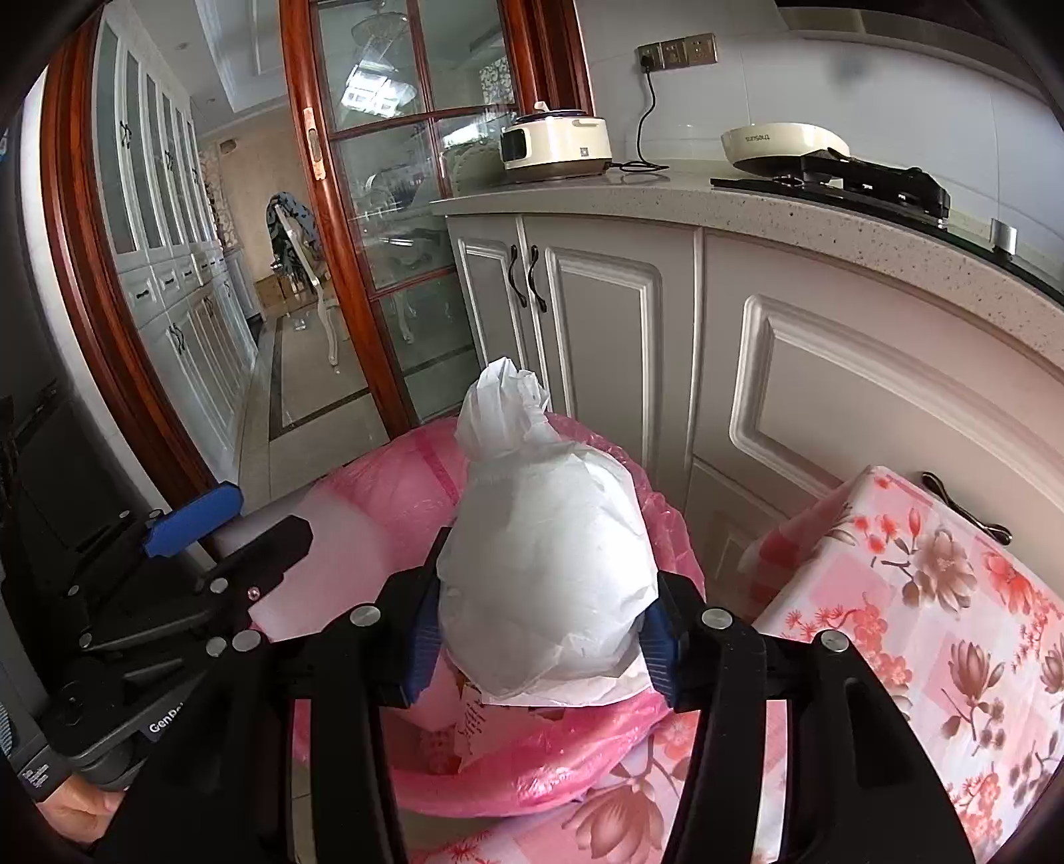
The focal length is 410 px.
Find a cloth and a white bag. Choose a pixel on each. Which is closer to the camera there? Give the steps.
Cloth: at (282, 247), depth ≈ 187.8 cm
White bag: at (548, 571), depth ≈ 8.6 cm
Comparison: 8.6 < 187.8
Closer to the camera: white bag
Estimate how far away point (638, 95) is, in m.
0.833
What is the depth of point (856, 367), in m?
0.297
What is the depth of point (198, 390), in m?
1.276
